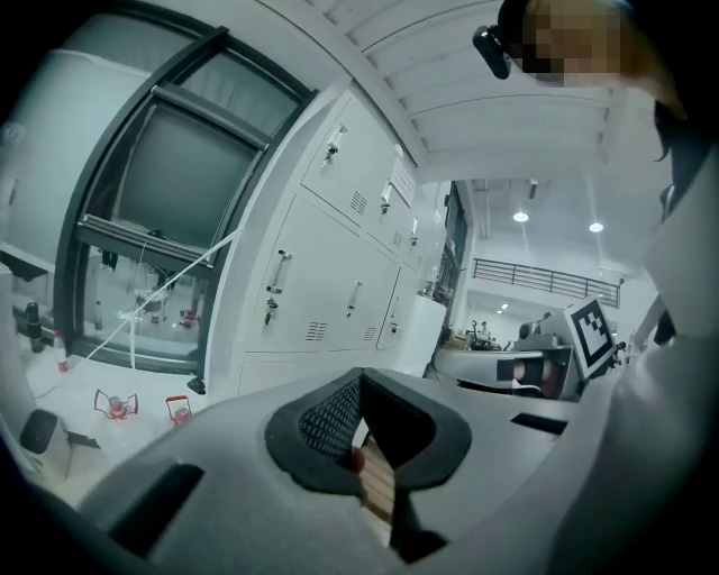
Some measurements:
If you measured straight from the locker doors @ <326, 281> to point <490, 160> with a ruler, what would you get? Round it. Spell it out.
one hundred ninety centimetres
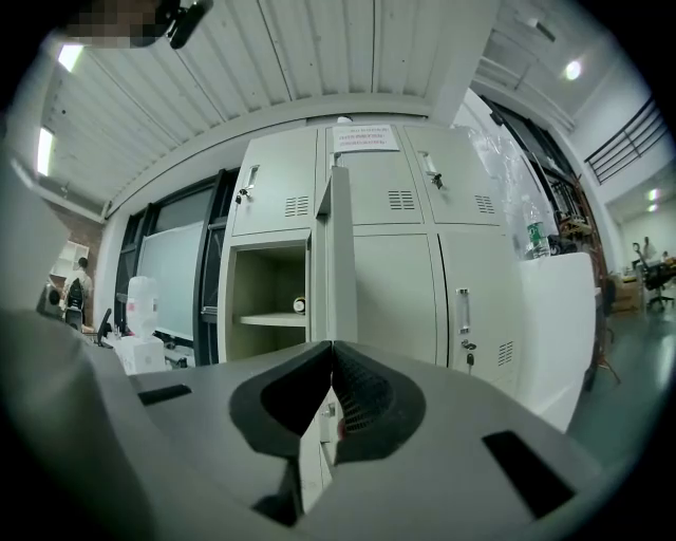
If you measured straight from point <316, 163> to the closed door @ <396, 291> with a ruler, what would you get? Round it. Spell it out.
forty-four centimetres
